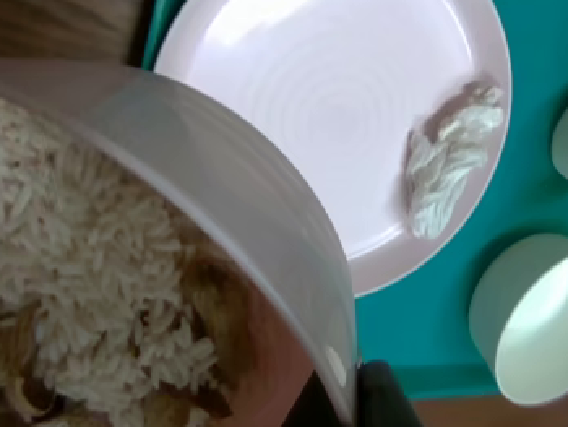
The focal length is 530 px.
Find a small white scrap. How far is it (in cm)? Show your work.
Position in the image: (443, 159)
Edges: (409, 210), (486, 87)
Apparent span = sqrt((486 - 409)^2 + (210 - 87)^2) = 145 px
Real span: about 7.7 cm
Distance = focal length * real span / apparent span = 530 * 7.7 / 145 = 28.1 cm
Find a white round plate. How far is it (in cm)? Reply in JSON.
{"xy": [336, 31], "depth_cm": 24.2}
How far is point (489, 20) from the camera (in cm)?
26.3
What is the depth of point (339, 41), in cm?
24.4
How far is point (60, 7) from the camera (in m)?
0.200
